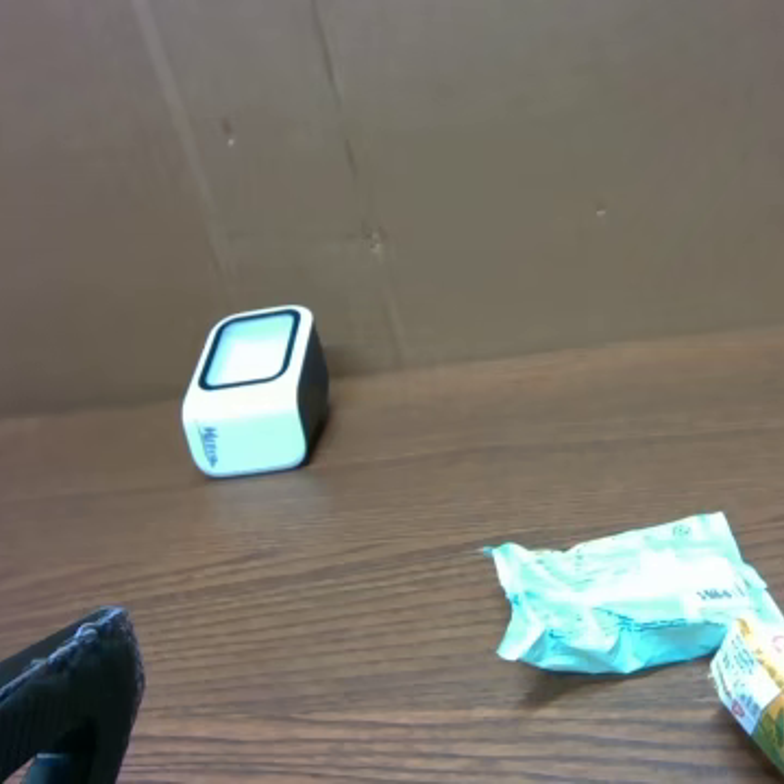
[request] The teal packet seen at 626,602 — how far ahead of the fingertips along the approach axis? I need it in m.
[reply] 0.176
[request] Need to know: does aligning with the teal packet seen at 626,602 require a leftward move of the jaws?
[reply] No.
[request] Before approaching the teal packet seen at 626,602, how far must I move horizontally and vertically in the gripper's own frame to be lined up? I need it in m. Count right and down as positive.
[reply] [0.066, 0.147]
